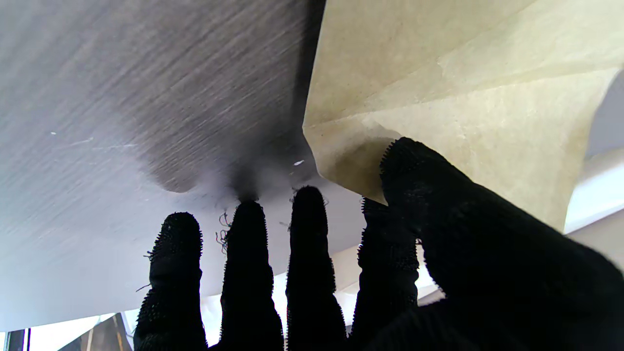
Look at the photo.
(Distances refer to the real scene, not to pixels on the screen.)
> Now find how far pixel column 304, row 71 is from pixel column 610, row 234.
21.4 inches.
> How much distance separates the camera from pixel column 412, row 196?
2.9 inches.
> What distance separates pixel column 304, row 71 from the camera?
3.2 inches.
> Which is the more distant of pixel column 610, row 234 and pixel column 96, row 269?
Pixel column 610, row 234.
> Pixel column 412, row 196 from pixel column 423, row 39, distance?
1.9 inches.
